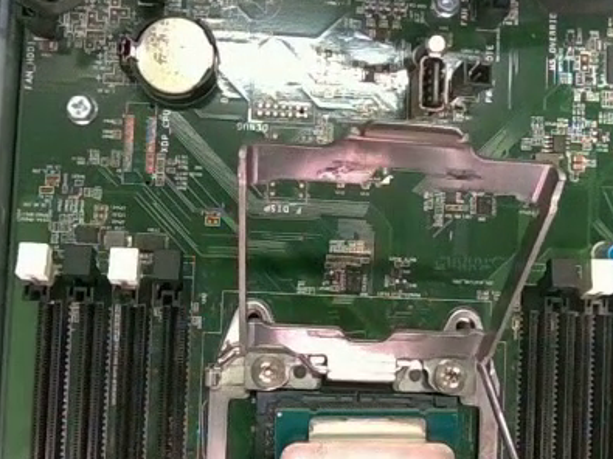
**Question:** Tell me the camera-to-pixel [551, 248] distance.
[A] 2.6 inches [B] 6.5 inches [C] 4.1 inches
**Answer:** B

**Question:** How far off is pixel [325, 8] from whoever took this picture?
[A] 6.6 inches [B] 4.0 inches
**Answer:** A

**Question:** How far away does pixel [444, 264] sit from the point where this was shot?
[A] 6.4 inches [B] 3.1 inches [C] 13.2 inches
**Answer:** A

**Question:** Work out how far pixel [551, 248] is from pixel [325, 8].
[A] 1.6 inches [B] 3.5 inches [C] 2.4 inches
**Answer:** B

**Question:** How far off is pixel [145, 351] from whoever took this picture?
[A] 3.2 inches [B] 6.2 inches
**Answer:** B

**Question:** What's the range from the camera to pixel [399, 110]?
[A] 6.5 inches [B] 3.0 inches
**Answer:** A

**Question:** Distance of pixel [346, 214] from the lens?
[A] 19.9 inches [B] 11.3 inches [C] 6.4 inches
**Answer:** C

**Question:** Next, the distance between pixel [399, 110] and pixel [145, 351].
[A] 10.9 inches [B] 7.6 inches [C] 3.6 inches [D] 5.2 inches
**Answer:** C

